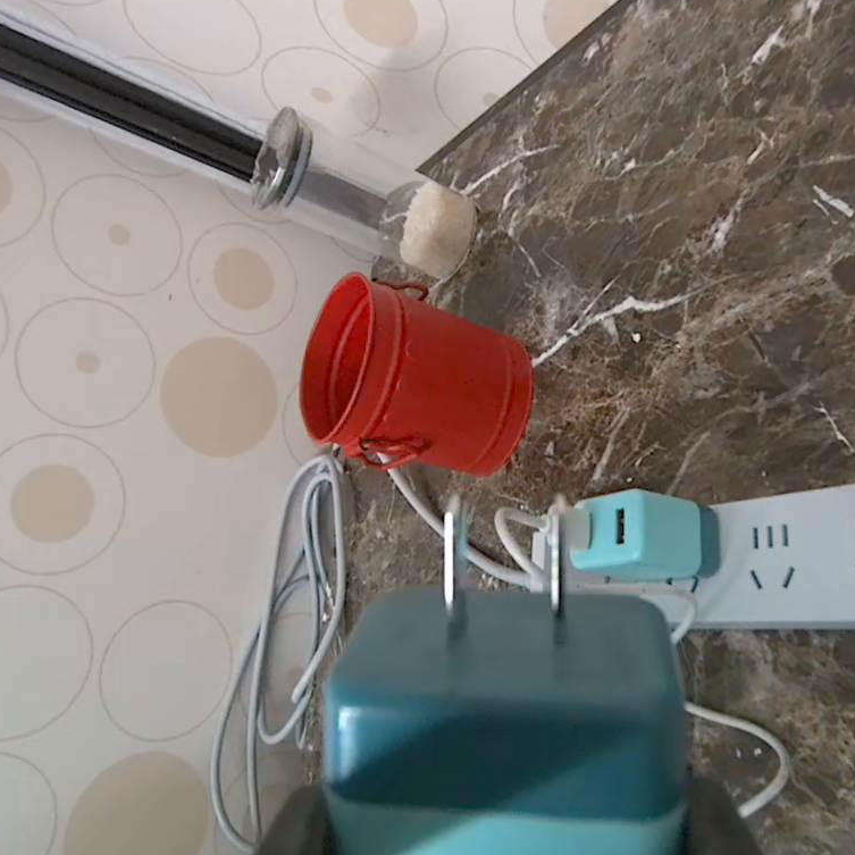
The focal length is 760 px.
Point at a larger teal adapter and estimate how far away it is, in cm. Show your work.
Pixel: (508, 717)
Edges: (332, 823), (683, 827)
Size in pixels = sqrt((683 - 332)^2 + (827 - 823)^2) = 351 px
True size: about 3.9 cm
Distance from the camera = focal length * true size / size in pixels = 760 * 3.9 / 351 = 8.4 cm
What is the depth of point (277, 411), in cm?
73.3
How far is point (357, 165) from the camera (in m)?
0.756
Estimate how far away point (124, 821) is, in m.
0.598
